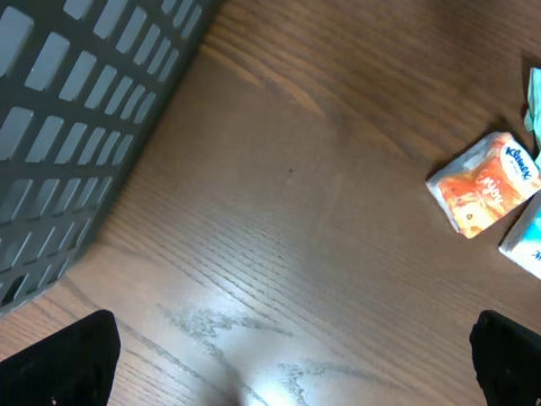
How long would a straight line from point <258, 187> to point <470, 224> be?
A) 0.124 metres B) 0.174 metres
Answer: B) 0.174 metres
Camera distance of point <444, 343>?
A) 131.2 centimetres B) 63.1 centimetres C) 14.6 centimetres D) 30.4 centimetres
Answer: D) 30.4 centimetres
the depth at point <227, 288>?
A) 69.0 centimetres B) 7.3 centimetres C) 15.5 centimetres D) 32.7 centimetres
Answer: D) 32.7 centimetres
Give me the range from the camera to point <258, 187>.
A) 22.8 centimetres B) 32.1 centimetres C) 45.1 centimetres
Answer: B) 32.1 centimetres
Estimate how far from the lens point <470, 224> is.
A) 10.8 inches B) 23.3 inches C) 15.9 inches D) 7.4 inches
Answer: A) 10.8 inches
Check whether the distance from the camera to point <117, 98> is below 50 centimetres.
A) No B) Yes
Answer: B) Yes
